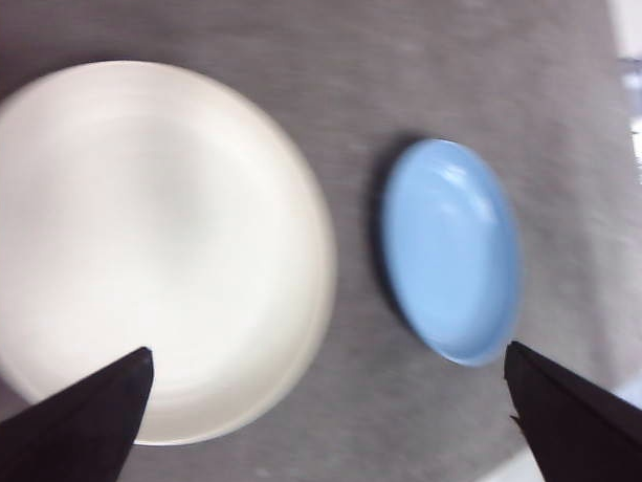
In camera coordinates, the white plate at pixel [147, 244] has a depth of 27 centimetres.
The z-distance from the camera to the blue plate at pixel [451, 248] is 45 centimetres.
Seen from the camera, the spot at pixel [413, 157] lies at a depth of 41 centimetres.
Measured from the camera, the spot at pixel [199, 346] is 28 centimetres away.
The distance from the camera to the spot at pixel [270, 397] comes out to 28 centimetres.
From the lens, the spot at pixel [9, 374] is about 21 centimetres away.
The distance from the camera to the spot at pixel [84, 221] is 25 centimetres.
